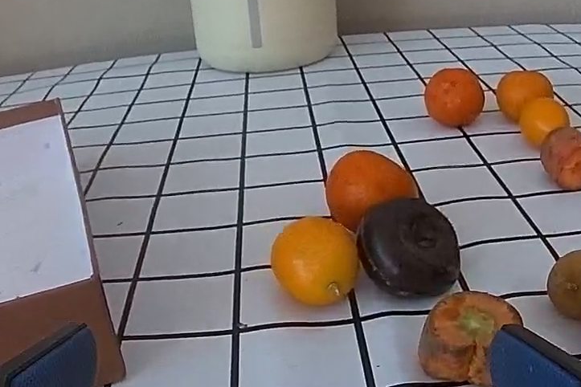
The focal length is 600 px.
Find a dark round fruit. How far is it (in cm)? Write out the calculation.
Position in the image: (409, 250)
Edges: (408, 198), (408, 295)
Apparent size = 295 - 198 = 97 px
Actual size ≈ 3.9 cm
Depth = focal length × actual size / apparent size = 600 × 3.9 / 97 = 24.1 cm
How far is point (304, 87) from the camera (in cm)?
47.1
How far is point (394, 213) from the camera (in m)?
0.23
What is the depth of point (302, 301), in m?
0.23
